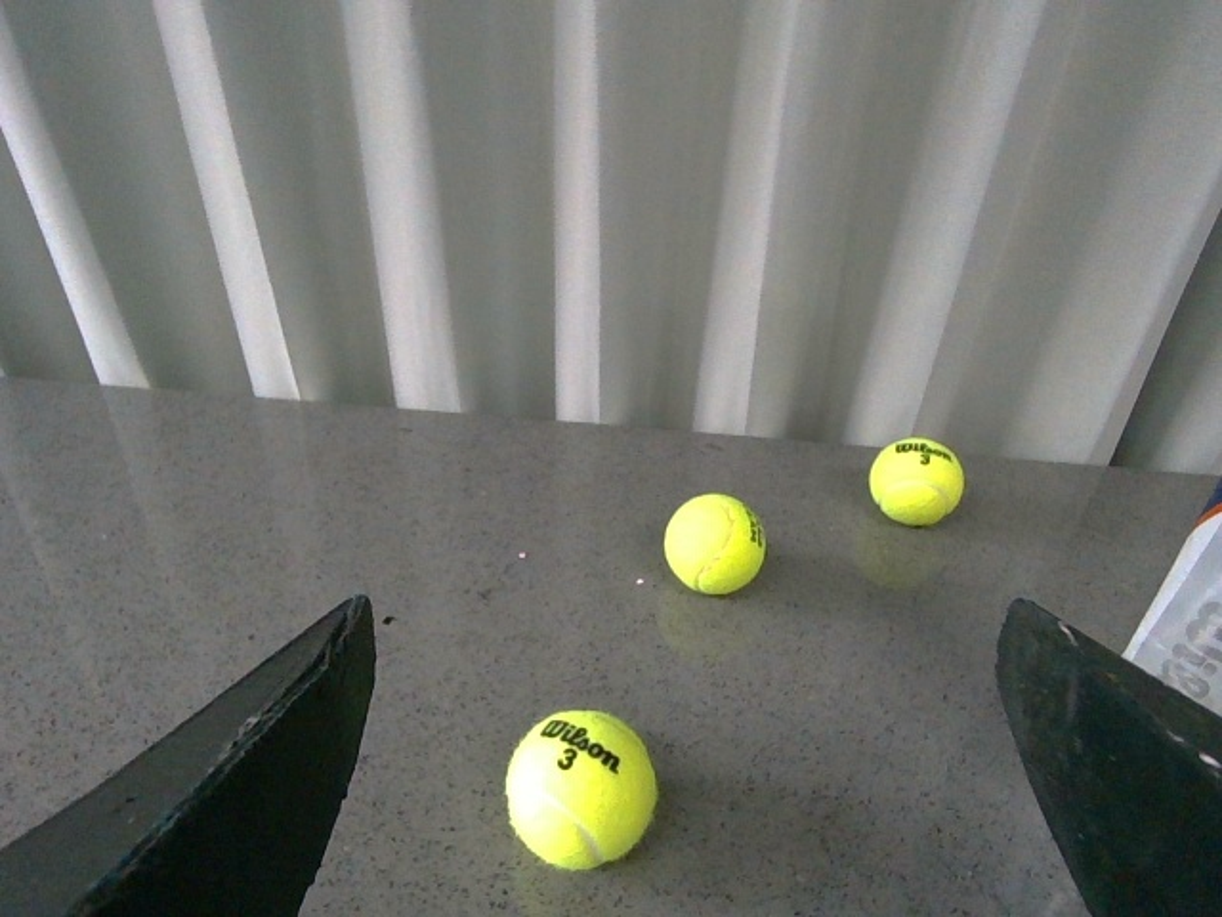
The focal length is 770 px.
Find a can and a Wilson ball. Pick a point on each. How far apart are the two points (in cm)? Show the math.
Can: at (1188, 614), depth ≈ 30.6 cm
Wilson ball: at (581, 788), depth ≈ 32.1 cm
Difference in the image plane ≈ 25.8 cm
Depth difference = 32.1 - 30.6 = 1.5 cm
Total distance = √(difference in the image plane² + depth difference²) = √(25.8² + 1.5²) = 25.8 cm
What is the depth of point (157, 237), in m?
0.681
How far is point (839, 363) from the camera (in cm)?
69.1
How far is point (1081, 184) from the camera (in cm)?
59.1
